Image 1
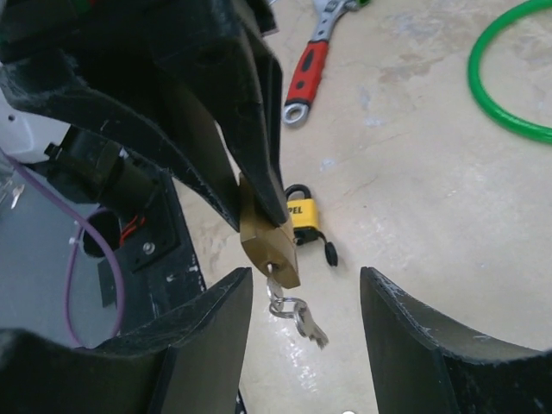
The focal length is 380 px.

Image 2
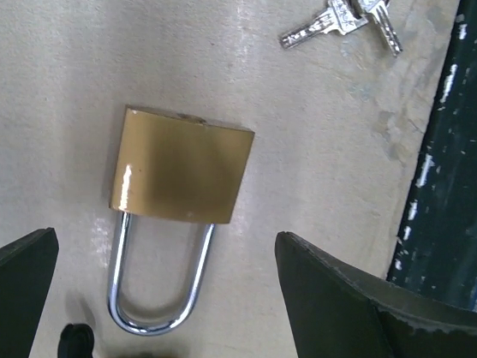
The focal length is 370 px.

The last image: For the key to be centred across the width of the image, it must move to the left.
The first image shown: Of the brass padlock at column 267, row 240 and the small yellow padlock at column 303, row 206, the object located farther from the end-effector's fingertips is the small yellow padlock.
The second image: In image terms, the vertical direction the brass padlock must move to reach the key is up.
